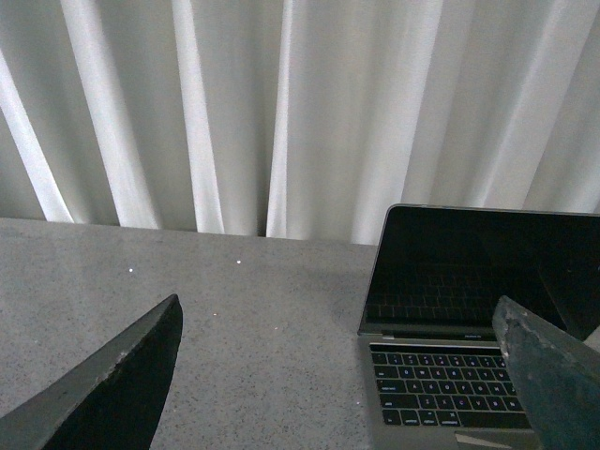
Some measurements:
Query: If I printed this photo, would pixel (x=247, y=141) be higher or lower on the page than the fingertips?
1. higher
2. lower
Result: 1.
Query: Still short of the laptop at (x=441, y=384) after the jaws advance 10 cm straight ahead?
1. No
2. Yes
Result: 2.
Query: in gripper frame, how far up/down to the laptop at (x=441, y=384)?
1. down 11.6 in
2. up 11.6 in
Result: 1.
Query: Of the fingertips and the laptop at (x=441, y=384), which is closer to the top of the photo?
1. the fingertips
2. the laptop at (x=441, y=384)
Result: 1.
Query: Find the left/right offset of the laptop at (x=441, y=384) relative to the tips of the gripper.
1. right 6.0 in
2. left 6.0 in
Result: 1.
